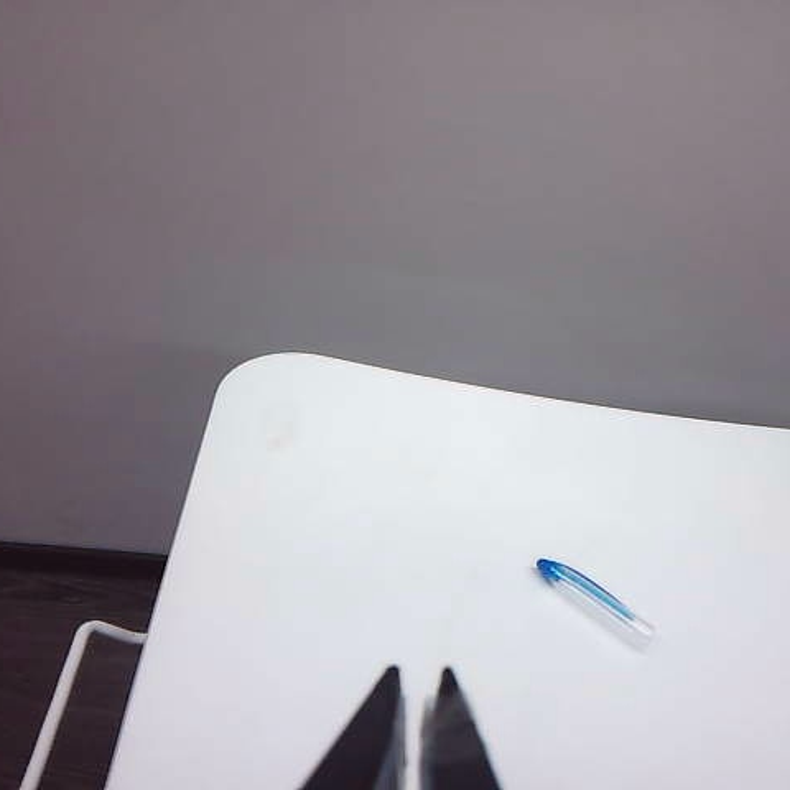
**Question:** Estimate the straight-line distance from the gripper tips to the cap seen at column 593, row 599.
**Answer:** About 286 mm

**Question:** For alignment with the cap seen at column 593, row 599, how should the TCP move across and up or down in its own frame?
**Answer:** Right by 57 mm and down by 186 mm

